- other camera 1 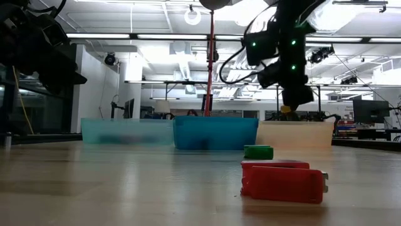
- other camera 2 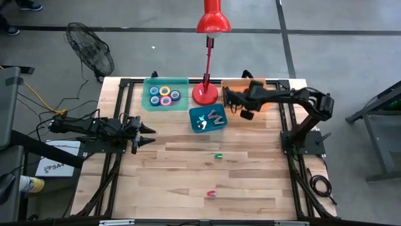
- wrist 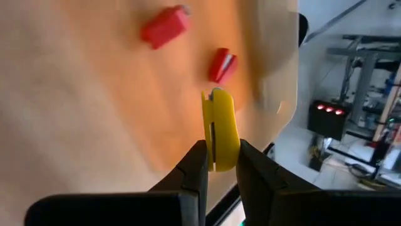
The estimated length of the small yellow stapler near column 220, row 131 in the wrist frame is 4.0 cm.
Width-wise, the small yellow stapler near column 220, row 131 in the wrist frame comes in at 1.5 cm.
